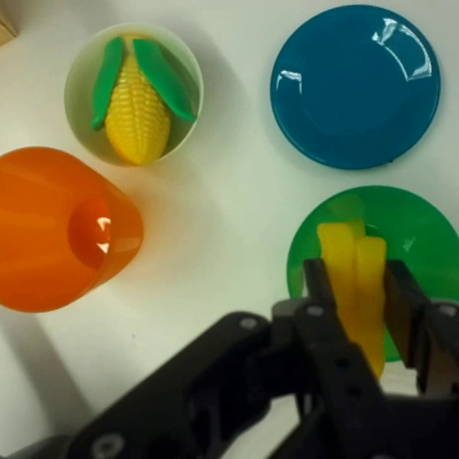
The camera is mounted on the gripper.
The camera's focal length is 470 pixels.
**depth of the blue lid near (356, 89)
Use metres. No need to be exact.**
0.28 metres

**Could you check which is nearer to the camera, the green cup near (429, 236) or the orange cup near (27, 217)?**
the green cup

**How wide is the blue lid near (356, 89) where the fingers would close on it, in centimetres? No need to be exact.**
10 centimetres

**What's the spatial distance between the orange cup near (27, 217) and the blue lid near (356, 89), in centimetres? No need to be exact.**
20 centimetres

